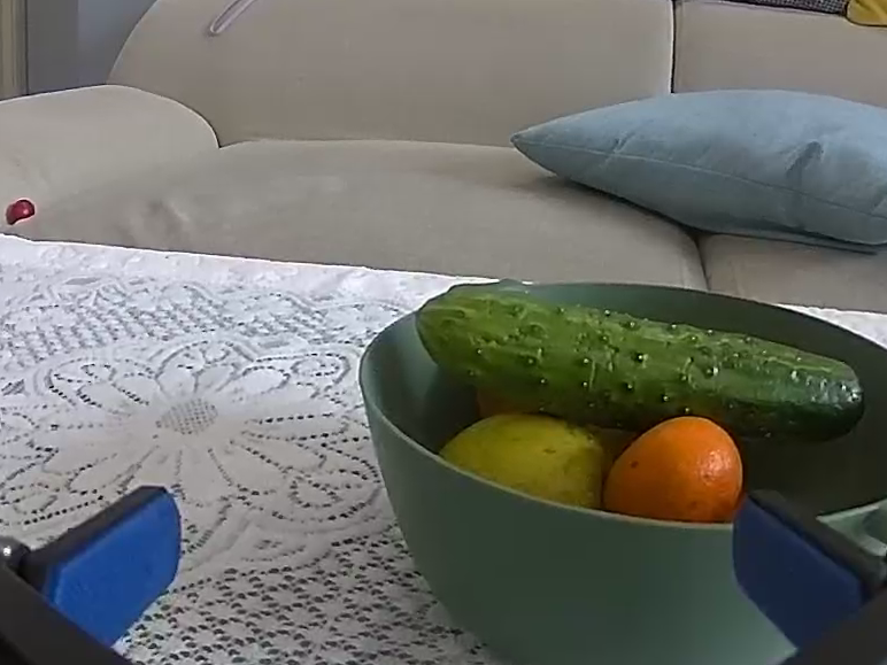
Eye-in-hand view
If you faced the camera, which of your ears, right or left, would be farther from the cucumber?
(A) right
(B) left
=> (A)
Suppose the cucumber gets bumped leftward in the photo. Does that move it toward the centre?
(A) yes
(B) no
=> (A)
